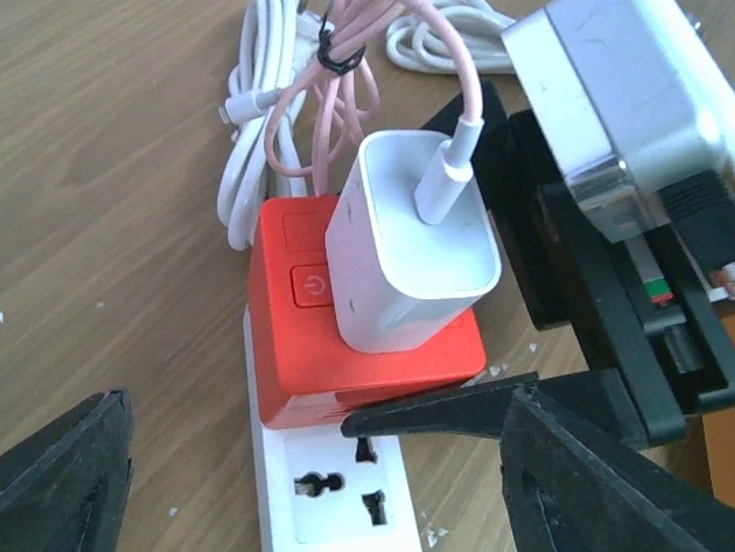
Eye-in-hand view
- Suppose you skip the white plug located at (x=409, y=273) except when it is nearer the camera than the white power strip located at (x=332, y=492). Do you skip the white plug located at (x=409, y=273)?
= no
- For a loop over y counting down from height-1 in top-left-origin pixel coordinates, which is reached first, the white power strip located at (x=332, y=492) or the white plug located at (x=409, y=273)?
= the white power strip
